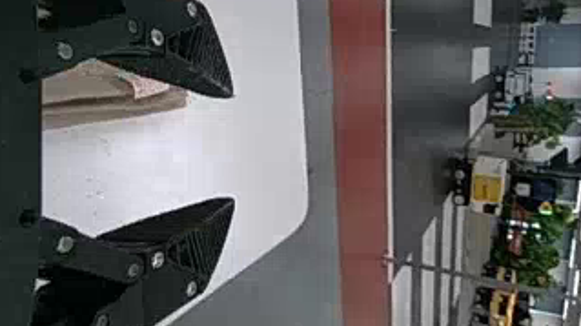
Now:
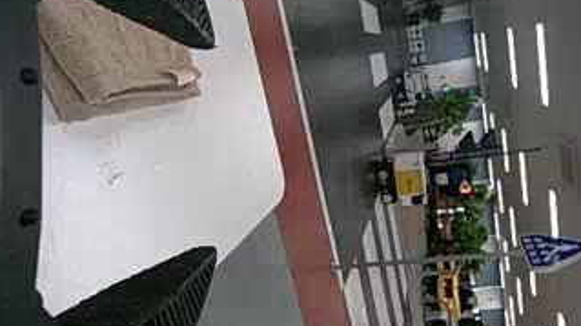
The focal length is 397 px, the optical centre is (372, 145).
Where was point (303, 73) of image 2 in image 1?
[395, 57]
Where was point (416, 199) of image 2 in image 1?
[488, 208]
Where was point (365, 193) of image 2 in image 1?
[436, 190]
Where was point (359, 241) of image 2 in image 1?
[419, 237]
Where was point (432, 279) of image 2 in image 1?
[488, 291]
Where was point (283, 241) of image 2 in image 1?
[338, 223]
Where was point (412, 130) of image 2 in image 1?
[502, 133]
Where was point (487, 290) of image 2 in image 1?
[545, 316]
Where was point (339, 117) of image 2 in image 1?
[426, 107]
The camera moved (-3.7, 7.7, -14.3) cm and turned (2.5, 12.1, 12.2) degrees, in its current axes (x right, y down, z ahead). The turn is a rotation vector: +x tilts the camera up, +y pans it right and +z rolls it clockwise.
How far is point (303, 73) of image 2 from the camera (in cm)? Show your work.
In image 1: (395, 57)
Lens distortion: small
Corrected for the turn = (395, 57) rotated by (-2.5, -12.1, -12.2) degrees = (294, 80)
Disparity in x = 294 - 303 = -9 px, too small to triangulate
Estimated depth: about 344.2 cm
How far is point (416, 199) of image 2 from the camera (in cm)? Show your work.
In image 1: (488, 208)
Lens distortion: small
Corrected for the turn = (488, 208) rotated by (-2.5, -12.1, -12.2) degrees = (414, 206)
Disparity in y = 206 - 199 = 7 px, too small to triangulate
Estimated depth: about 579.4 cm
